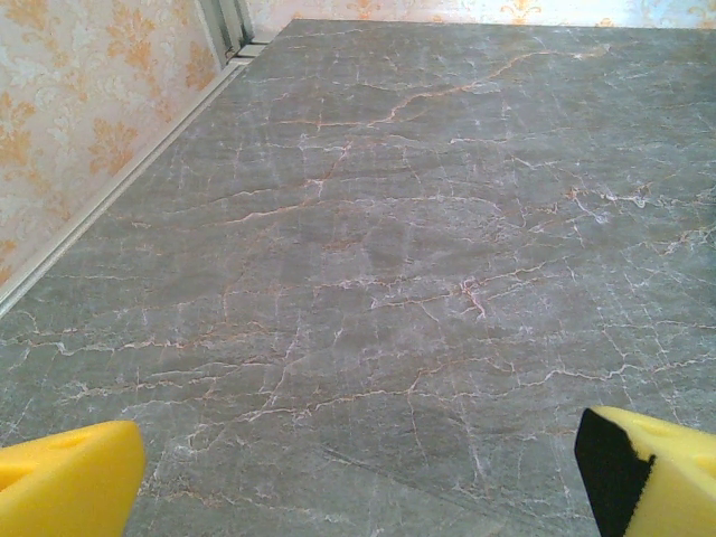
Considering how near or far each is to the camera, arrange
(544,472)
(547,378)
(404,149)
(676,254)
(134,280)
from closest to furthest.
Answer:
(544,472) < (547,378) < (676,254) < (134,280) < (404,149)

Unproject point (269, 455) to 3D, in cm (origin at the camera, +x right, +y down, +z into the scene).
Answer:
(-3.1, 6.9, 16.3)

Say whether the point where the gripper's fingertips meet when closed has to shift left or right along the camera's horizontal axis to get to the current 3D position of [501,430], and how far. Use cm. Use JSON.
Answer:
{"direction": "right", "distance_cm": 5.3}

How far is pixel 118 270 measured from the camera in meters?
0.235

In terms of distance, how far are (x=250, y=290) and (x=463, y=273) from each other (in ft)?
0.340

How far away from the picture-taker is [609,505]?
0.084m

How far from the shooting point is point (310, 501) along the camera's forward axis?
0.152 m

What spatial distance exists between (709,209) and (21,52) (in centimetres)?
41.2

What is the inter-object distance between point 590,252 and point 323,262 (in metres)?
0.129

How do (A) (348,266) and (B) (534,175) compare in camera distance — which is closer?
(A) (348,266)

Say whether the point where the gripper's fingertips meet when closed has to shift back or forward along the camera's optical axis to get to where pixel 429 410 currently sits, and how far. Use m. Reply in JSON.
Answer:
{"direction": "forward", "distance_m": 0.075}

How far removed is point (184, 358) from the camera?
0.195 metres

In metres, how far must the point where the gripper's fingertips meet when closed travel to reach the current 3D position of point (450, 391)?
0.088

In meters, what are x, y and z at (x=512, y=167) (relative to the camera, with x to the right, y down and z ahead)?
(0.093, -0.060, 0.255)

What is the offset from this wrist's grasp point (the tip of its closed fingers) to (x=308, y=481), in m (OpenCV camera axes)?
(-0.017, 0.041, 0.063)

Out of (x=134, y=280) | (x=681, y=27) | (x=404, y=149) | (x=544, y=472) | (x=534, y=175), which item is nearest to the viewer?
(x=544, y=472)

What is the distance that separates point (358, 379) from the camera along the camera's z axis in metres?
0.179

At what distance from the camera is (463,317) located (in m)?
0.193

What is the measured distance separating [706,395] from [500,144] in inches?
6.68

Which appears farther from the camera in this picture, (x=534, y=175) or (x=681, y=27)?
(x=681, y=27)

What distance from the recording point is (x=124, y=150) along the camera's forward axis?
1.221 feet

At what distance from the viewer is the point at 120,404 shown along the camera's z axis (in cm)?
18.3

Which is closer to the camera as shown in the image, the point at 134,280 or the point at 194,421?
the point at 194,421

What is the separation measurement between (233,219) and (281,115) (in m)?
0.108

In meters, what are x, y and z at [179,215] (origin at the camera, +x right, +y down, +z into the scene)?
(-0.102, -0.032, 0.259)

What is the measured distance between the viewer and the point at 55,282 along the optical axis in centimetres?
23.4

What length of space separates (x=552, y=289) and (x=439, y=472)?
0.318 feet
